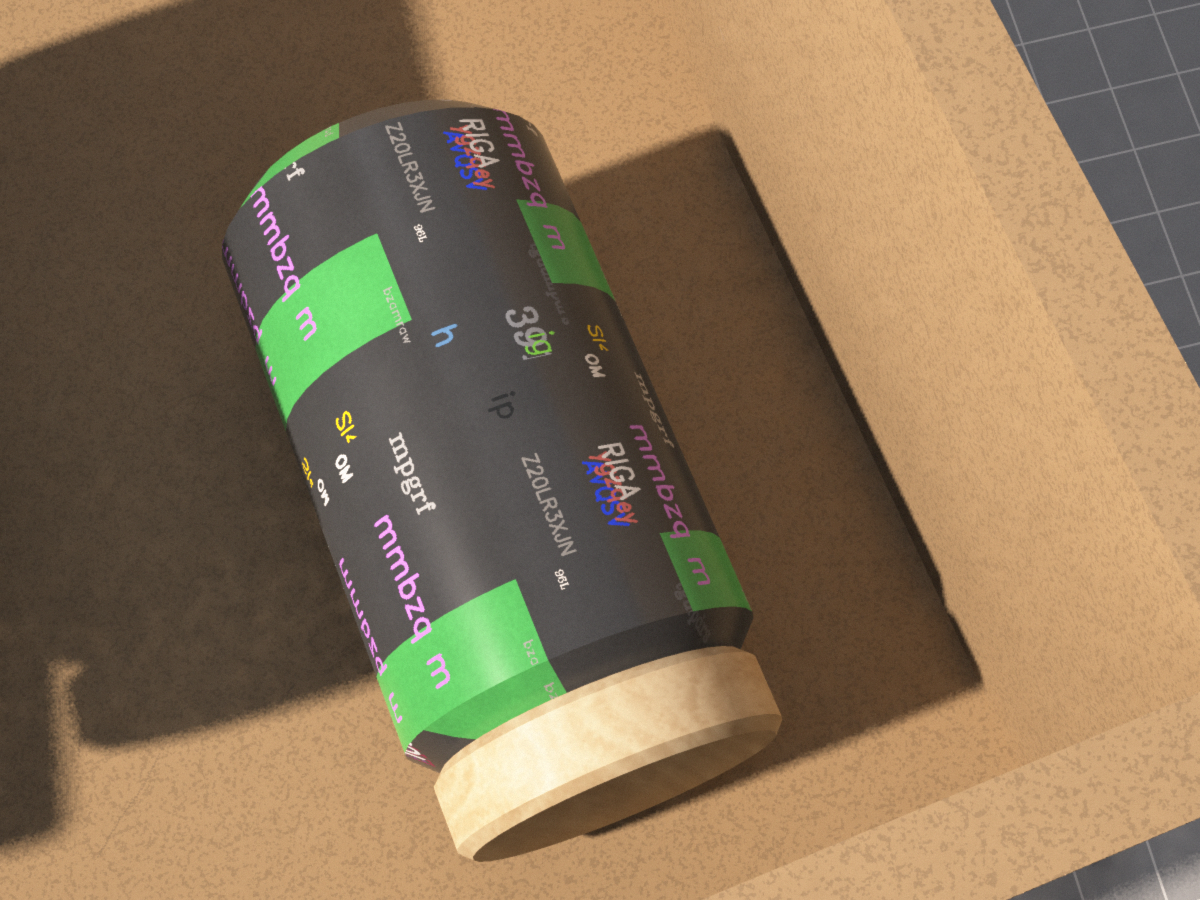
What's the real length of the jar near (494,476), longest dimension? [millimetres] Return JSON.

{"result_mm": 131}

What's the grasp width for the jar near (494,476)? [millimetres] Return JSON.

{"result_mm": 61}

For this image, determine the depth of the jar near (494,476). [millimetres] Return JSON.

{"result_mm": 296}

